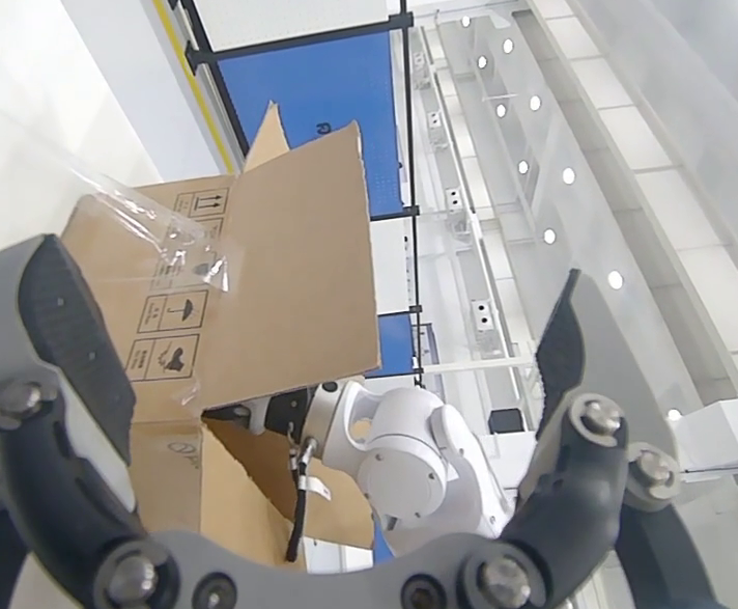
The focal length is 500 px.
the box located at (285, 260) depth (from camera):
34.3 cm
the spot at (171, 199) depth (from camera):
41.3 cm
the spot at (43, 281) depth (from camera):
8.8 cm
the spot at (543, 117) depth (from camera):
683.6 cm
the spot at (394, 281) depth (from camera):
414.3 cm
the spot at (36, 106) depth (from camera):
38.0 cm
